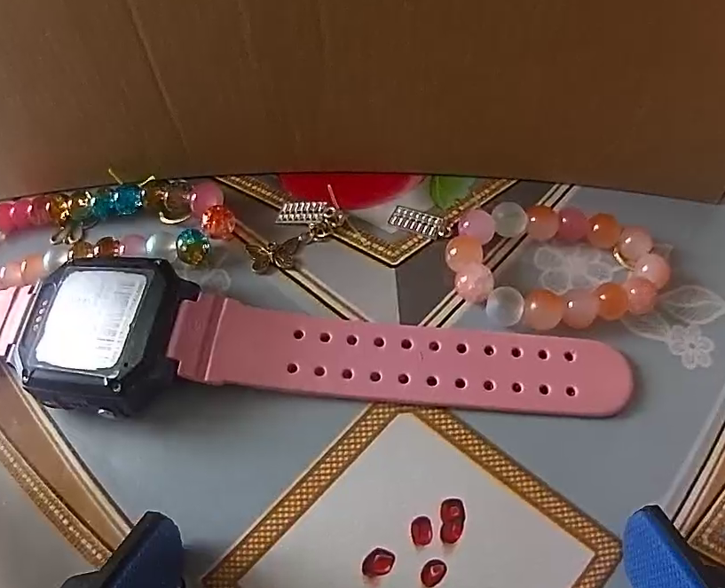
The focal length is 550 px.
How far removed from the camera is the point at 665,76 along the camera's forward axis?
122 millimetres

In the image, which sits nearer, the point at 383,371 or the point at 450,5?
the point at 450,5

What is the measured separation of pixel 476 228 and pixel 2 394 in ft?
0.51

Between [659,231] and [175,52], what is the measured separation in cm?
15.3

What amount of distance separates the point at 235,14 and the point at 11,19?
0.210ft

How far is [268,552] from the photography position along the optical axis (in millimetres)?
117

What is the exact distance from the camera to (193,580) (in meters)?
0.11

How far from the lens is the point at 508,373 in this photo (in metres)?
0.13

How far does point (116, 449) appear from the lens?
13.4cm

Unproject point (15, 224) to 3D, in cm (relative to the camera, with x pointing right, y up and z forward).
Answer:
(-12.9, 3.0, 17.3)

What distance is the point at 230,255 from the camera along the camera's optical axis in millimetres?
160

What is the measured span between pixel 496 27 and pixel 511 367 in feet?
0.28

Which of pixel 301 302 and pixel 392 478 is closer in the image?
pixel 392 478

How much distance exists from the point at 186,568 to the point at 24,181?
5.66 inches

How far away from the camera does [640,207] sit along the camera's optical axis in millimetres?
162

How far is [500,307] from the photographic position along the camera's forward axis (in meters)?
0.14

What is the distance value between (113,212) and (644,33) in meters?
0.17

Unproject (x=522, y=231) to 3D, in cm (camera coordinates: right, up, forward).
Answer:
(4.6, 1.9, 15.3)

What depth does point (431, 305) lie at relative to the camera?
0.15m

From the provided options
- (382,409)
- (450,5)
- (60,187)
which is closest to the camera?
(450,5)

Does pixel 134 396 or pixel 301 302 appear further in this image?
pixel 301 302

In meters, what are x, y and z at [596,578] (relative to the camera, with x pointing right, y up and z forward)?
(0.055, -0.066, 0.107)

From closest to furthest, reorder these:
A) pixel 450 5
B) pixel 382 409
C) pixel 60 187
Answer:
1. pixel 450 5
2. pixel 382 409
3. pixel 60 187
